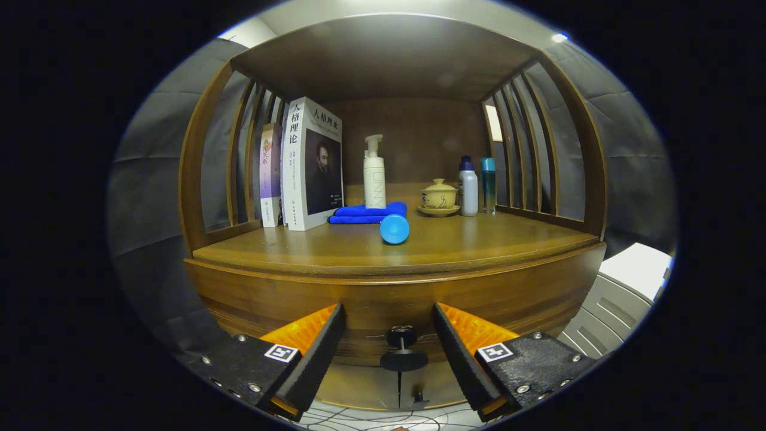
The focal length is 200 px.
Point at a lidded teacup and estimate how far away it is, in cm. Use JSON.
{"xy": [439, 196], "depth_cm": 35.7}
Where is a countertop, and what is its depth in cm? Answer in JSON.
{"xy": [479, 242], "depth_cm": 18.8}
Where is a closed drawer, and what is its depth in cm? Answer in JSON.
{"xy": [394, 299], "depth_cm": 13.9}
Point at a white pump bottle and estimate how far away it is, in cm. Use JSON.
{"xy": [373, 173], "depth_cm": 37.0}
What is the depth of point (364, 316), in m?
0.14
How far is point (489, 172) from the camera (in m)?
0.37
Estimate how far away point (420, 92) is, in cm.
39.0
